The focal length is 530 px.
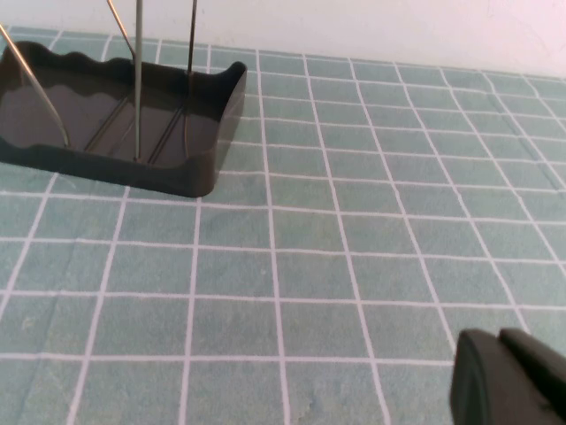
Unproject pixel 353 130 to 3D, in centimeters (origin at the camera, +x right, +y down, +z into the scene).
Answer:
(6.3, -8.2, 47.2)

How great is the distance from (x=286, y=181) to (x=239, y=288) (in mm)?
114

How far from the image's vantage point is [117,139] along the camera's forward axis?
16.31 inches

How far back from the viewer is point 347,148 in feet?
1.476

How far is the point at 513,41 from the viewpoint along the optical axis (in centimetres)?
57.7

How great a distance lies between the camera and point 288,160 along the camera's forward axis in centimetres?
42.5

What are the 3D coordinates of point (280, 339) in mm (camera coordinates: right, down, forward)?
(0, 64, 297)

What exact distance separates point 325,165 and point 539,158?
201mm

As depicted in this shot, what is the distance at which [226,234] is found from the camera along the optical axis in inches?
13.91

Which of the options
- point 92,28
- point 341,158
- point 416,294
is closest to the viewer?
point 416,294

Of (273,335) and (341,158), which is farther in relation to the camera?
(341,158)

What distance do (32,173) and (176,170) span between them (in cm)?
9.8

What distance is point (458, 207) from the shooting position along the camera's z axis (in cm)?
41.1

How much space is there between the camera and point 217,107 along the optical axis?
46.9 cm

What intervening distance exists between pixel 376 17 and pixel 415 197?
234mm

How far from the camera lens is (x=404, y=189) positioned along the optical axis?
0.419 m

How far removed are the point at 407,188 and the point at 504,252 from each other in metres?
0.086

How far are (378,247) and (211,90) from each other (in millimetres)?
213

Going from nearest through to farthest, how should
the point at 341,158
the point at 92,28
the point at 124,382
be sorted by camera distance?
the point at 124,382, the point at 341,158, the point at 92,28

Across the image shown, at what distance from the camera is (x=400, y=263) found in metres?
0.357

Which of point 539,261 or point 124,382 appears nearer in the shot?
point 124,382

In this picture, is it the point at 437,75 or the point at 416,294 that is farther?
the point at 437,75

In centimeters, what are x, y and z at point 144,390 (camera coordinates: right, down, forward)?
(-6.7, 8.1, 26.4)
